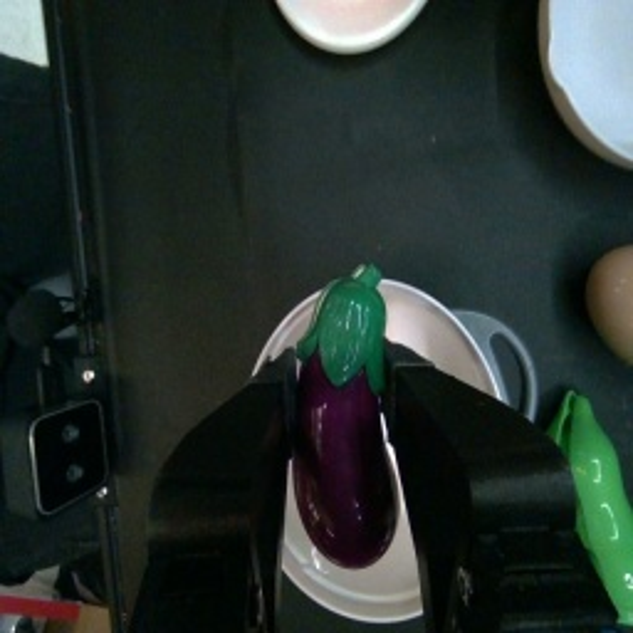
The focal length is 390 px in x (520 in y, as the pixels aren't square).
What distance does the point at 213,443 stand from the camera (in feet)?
0.272

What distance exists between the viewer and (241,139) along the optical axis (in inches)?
8.68

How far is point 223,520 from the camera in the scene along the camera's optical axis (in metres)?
0.070

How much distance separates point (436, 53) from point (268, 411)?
0.584 ft

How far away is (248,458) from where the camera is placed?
79mm

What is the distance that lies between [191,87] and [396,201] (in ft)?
0.421

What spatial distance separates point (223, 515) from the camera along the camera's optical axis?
7.0 cm

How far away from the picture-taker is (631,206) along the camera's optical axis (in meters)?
0.190

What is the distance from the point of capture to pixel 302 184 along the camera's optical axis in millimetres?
217

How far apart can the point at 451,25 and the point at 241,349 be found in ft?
0.572

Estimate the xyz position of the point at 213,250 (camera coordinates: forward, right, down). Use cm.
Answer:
(22.7, -6.0, -2.9)

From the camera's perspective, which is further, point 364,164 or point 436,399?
point 364,164

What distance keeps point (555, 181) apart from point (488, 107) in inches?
1.74

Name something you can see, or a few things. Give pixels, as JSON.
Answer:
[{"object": "eggplant", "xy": [344, 443]}]

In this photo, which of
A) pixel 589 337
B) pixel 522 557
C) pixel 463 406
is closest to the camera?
pixel 522 557

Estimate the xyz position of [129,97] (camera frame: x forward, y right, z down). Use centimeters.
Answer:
(23.1, -11.2, -9.9)

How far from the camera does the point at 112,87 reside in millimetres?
233

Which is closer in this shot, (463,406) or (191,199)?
(463,406)
